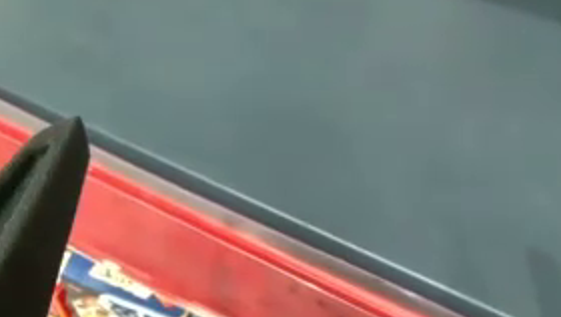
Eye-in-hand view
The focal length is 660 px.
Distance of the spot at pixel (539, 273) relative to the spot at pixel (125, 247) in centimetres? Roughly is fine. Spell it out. Sixteen centimetres
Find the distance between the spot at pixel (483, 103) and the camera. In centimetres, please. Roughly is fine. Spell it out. Twenty-six centimetres
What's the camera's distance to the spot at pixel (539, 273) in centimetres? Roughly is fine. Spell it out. Twenty-two centimetres
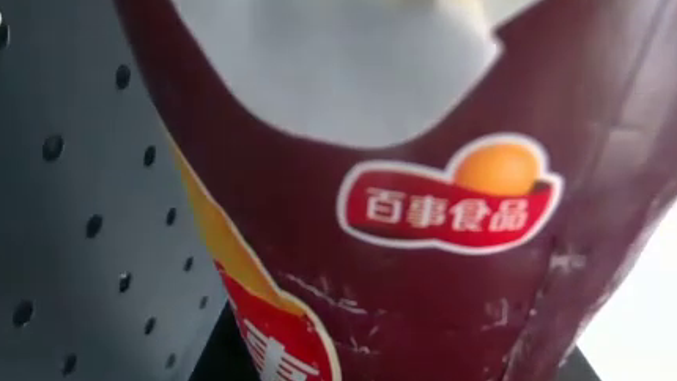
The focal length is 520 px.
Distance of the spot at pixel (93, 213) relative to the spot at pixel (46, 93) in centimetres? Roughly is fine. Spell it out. Three centimetres
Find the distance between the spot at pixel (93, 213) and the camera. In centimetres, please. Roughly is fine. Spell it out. Twelve centimetres
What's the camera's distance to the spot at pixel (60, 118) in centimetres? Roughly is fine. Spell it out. Ten centimetres
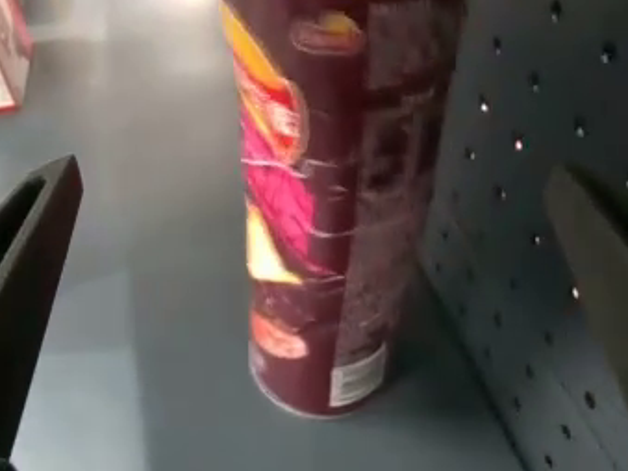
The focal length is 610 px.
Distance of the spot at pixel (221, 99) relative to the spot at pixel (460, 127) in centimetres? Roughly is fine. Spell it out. Twenty-five centimetres
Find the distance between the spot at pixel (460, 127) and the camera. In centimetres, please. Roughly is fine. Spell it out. Twenty-five centimetres
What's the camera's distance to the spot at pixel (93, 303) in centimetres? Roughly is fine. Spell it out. Thirty-two centimetres
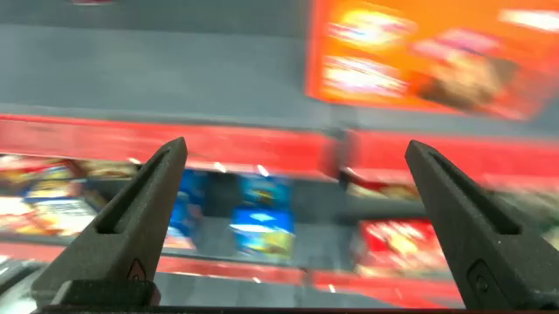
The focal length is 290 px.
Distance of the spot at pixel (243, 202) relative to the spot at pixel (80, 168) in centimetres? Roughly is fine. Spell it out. Thirty-seven centimetres
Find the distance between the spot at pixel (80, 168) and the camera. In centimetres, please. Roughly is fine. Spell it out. Sixty-three centimetres
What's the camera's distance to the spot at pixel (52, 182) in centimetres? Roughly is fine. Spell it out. Fifty-one centimetres
